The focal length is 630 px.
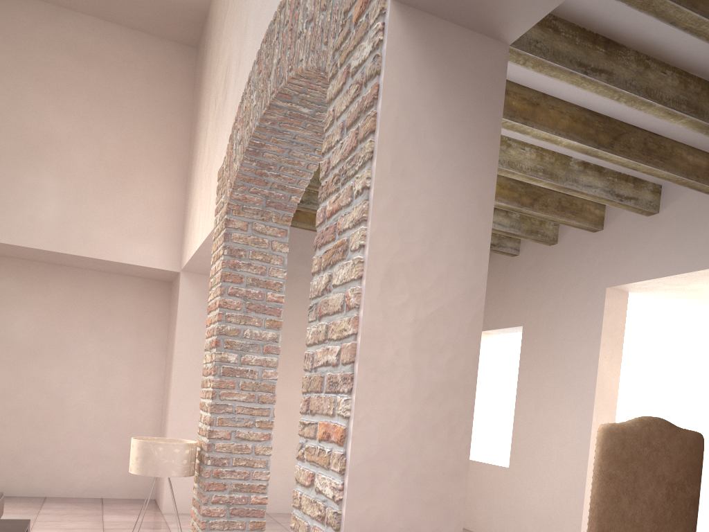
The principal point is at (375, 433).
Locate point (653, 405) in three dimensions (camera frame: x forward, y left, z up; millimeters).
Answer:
(7996, -3535, 359)

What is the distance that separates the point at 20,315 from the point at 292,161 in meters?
3.87

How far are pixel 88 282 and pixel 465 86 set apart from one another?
533cm

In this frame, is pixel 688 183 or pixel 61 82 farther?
pixel 61 82

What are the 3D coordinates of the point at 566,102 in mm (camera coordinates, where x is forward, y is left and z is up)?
(3402, -1035, 1797)

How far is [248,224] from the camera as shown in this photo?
12.3 ft

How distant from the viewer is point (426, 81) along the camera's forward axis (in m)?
1.73

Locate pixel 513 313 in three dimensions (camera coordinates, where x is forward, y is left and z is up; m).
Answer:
(5.93, -1.30, 1.14)

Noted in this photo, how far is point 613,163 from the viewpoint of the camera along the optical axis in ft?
12.1

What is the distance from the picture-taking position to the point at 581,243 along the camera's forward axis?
203 inches

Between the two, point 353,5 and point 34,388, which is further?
point 34,388

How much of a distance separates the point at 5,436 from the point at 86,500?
3.10 feet

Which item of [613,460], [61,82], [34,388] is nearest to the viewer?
[613,460]

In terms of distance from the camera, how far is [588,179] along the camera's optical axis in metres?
4.17

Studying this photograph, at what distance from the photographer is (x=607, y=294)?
4.87 m

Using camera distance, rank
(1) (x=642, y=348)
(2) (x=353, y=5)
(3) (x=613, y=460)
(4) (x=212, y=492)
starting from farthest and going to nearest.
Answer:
(1) (x=642, y=348), (4) (x=212, y=492), (3) (x=613, y=460), (2) (x=353, y=5)

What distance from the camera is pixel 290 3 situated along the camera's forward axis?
8.57 feet

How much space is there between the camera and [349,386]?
1.73 meters

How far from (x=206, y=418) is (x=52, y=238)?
2.80 metres

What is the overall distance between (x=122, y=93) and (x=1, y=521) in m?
4.03

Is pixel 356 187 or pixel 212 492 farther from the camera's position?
pixel 212 492

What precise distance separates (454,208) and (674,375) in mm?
6866

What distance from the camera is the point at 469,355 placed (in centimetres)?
185
